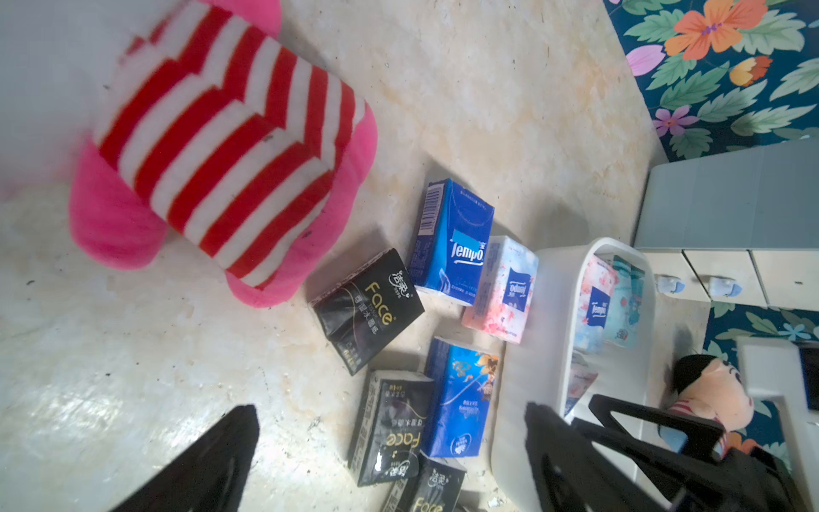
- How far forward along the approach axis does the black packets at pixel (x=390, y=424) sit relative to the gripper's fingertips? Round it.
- 5 cm
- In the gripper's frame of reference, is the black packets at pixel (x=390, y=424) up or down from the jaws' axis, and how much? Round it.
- 8 cm down
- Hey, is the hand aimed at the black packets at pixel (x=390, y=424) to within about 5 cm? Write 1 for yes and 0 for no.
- 0
